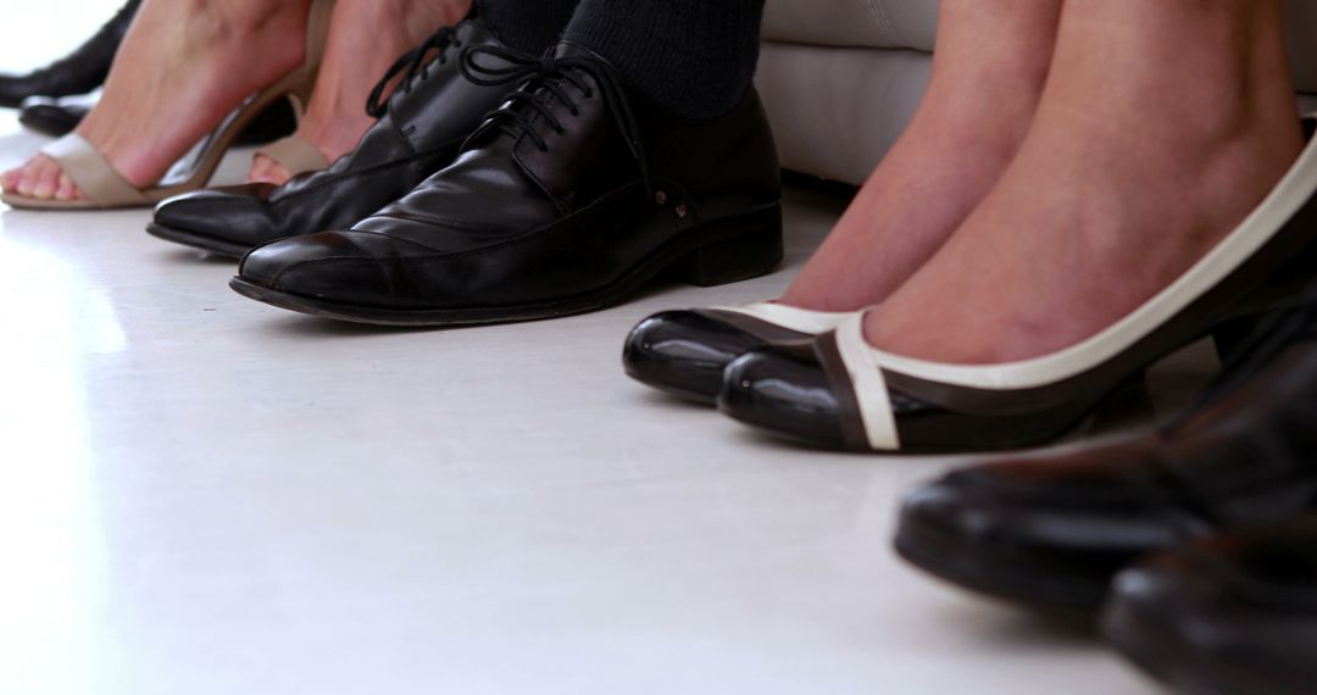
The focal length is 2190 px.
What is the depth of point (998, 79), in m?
0.941
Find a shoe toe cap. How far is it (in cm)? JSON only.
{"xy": [685, 352], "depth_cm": 92.2}
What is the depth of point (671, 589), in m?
0.766
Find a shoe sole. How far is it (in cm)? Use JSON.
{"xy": [672, 260], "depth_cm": 116.1}
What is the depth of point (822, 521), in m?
0.812
